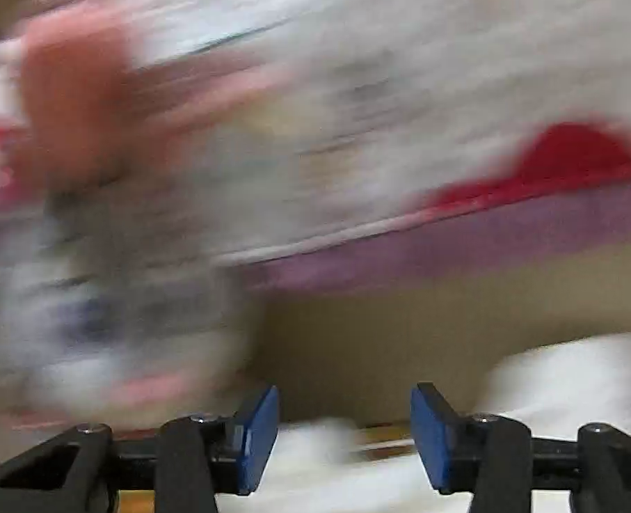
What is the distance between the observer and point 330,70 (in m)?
0.359

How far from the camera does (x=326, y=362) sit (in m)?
0.461

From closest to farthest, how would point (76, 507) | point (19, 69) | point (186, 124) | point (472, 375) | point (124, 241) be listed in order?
1. point (76, 507)
2. point (19, 69)
3. point (186, 124)
4. point (124, 241)
5. point (472, 375)

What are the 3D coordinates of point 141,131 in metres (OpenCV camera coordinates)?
(-0.100, -0.072, 0.283)

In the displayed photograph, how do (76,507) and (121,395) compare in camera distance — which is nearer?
(76,507)

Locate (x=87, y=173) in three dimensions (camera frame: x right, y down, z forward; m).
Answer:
(-0.149, -0.055, 0.313)

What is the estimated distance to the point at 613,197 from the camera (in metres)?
0.312

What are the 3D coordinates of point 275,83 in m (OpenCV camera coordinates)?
(-0.031, -0.131, 0.380)

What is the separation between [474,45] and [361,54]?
80mm

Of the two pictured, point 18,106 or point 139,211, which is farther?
point 139,211

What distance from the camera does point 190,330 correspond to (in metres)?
0.379

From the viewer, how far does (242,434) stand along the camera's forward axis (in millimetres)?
104

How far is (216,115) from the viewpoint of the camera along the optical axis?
28.5 centimetres

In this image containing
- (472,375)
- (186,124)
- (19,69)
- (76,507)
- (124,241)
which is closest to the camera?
(76,507)

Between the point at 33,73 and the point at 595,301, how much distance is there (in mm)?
409

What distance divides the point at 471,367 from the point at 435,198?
15.3 cm

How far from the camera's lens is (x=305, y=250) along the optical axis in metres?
0.418

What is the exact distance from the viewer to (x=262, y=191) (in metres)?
0.314

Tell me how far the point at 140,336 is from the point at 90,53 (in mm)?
184

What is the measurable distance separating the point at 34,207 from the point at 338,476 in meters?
0.275

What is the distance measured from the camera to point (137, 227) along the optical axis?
34.9 cm

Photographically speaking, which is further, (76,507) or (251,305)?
(251,305)

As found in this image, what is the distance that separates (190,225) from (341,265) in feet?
0.432
